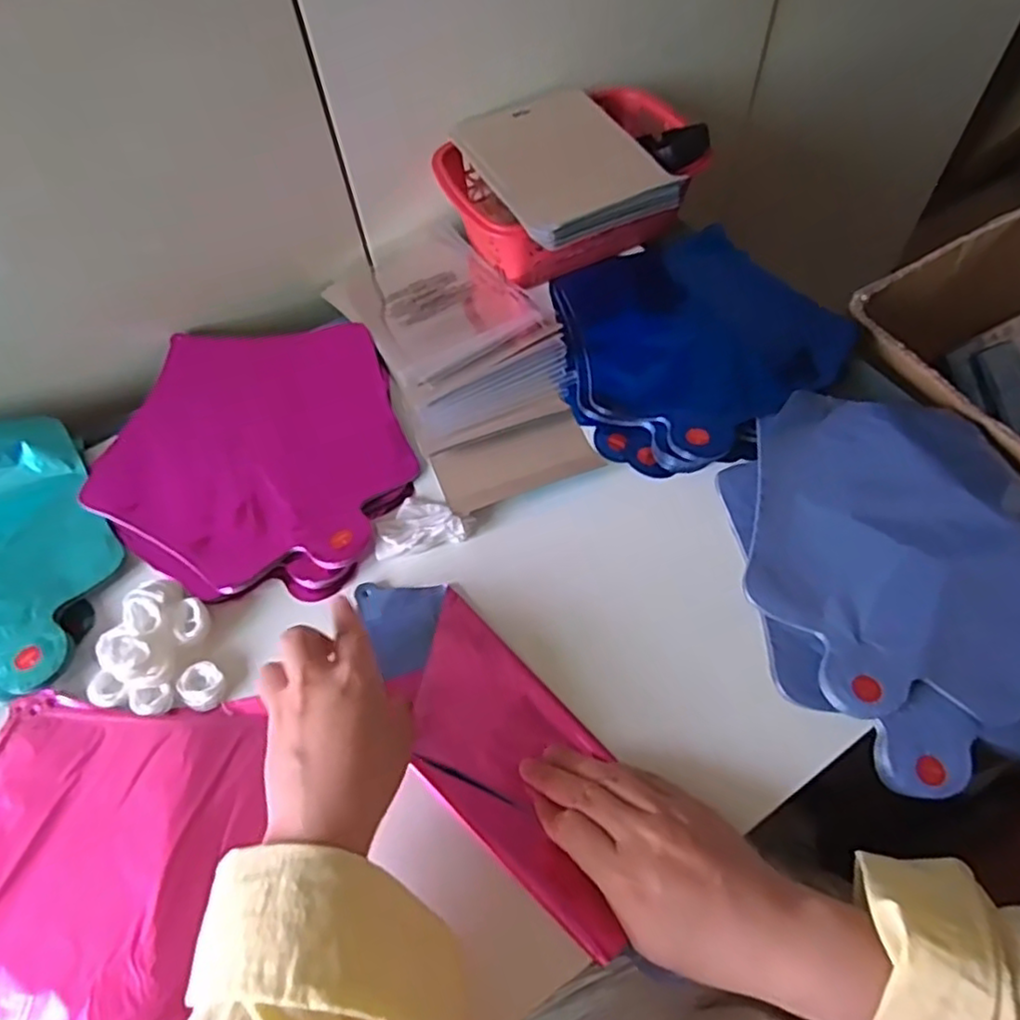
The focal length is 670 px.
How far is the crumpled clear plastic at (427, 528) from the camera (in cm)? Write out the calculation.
Endpoints: (374, 550), (470, 526)
Physical size ≈ 6.7 cm
Apparent size = sqrt((470 - 374)^2 + (550 - 526)^2) = 99 px
Depth = focal length * physical size / apparent size = 670 * 6.7 / 99 = 45.3 cm
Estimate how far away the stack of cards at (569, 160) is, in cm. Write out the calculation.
Endpoints: (451, 138), (687, 177)
Physical size ≈ 19.0 cm
Apparent size = sqrt((687 - 451)^2 + (177 - 138)^2) = 239 px
Depth = focal length * physical size / apparent size = 670 * 19.0 / 239 = 53.3 cm
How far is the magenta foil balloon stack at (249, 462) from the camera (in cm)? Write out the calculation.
Endpoints: (87, 475), (418, 475)
Physical size ≈ 24.7 cm
Apparent size = 418 - 87 = 331 px
Depth = focal length * physical size / apparent size = 670 * 24.7 / 331 = 50.0 cm
